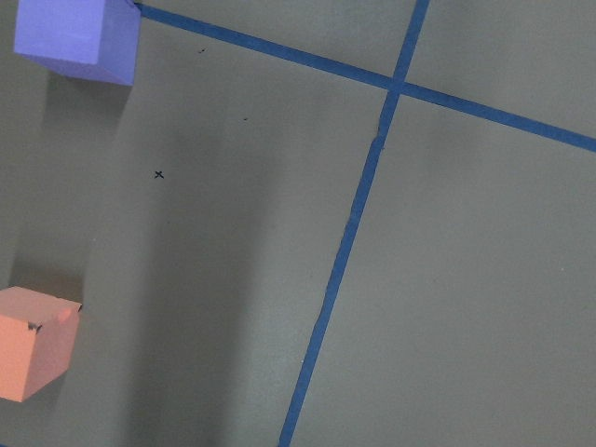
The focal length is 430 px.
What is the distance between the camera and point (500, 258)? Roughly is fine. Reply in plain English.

Point (500, 258) is at a depth of 36 centimetres.

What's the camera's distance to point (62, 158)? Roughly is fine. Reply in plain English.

Seen from the camera, point (62, 158) lies at a depth of 36 centimetres.

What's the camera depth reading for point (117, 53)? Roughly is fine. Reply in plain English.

From the viewpoint of this photo, point (117, 53) is 32 centimetres away.

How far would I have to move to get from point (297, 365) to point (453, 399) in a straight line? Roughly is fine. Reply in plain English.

The real-world distance between point (297, 365) and point (453, 399) is approximately 14 centimetres.

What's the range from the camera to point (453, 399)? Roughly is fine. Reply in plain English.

As far as I can tell, point (453, 399) is 37 centimetres from the camera.

